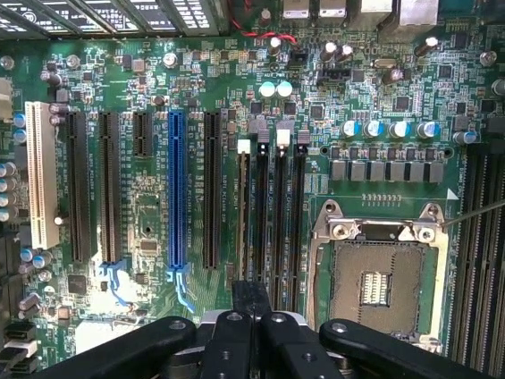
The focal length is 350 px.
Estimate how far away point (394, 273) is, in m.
0.20
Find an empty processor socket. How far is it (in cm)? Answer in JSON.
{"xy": [377, 283], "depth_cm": 20.2}
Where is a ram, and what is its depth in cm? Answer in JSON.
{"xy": [243, 216], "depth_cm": 20.4}
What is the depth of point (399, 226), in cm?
19.6
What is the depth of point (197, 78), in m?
0.20
